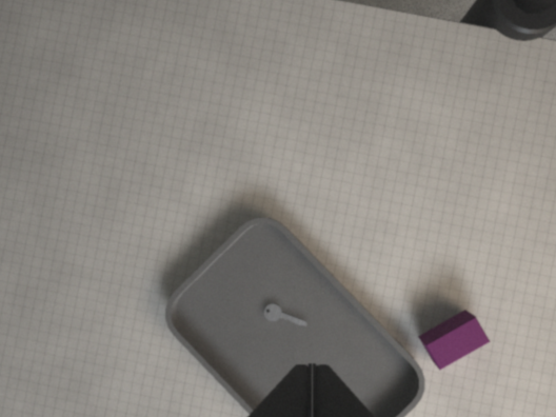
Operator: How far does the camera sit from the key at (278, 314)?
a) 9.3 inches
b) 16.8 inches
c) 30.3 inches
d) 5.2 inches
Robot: b
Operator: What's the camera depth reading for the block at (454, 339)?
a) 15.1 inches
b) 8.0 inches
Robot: a
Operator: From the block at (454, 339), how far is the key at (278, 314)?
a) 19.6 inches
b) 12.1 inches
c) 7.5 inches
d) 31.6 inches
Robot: c
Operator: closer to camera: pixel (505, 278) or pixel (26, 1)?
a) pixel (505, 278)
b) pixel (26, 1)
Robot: a
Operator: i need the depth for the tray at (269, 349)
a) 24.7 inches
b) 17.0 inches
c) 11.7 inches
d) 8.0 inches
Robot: b
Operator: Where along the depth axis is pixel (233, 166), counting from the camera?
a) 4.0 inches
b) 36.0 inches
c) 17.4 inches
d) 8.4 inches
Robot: c
